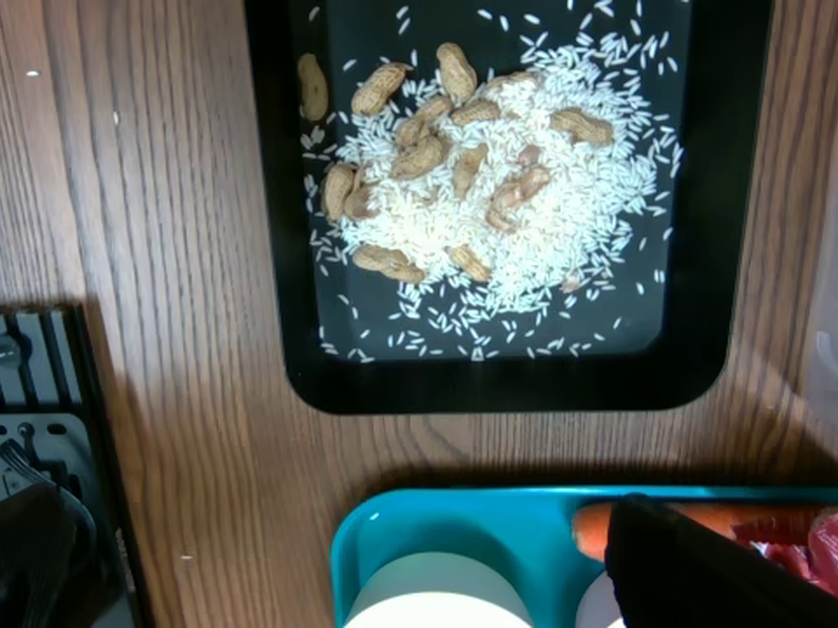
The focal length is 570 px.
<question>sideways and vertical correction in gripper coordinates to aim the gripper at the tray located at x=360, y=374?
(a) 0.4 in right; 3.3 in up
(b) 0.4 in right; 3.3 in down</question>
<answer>(b)</answer>
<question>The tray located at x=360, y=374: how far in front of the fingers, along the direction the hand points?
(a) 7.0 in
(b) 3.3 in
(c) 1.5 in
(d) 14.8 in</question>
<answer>(a)</answer>
